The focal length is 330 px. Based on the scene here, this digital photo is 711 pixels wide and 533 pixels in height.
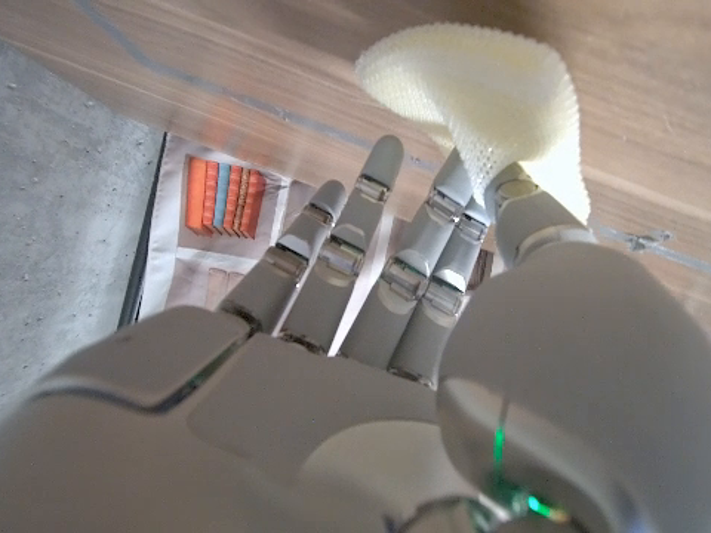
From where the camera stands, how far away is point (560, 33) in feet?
0.340

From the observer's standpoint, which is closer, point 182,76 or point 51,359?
point 182,76

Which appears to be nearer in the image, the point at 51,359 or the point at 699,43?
the point at 699,43

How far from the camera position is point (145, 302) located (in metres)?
0.592

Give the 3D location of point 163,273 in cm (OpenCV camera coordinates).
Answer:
(-31.5, 1.2, 59.3)

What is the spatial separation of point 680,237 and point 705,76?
0.548 ft

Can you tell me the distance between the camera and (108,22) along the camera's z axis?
0.240 metres

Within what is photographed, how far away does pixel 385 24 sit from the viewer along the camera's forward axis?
0.134 metres

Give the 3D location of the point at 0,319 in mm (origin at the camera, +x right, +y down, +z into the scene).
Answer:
(-457, 65, 485)

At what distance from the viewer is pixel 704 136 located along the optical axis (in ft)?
0.385

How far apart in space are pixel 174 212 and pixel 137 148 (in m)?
0.122

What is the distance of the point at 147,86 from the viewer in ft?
1.143

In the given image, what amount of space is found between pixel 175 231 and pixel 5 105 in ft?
0.725

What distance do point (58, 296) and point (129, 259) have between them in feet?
0.335

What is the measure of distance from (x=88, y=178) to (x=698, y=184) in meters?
0.687

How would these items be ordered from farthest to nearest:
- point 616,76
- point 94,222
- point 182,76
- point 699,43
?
point 94,222 > point 182,76 > point 616,76 > point 699,43

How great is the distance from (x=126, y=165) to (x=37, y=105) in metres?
0.150

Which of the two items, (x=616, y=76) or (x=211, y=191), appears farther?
(x=211, y=191)

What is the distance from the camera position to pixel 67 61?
36.9 centimetres

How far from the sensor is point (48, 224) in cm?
50.3

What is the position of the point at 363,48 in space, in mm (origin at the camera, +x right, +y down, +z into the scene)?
(5, -93, 155)

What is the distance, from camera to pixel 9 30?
34.1 centimetres

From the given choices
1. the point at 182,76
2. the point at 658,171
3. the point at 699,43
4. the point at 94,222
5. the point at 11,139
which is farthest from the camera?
the point at 94,222
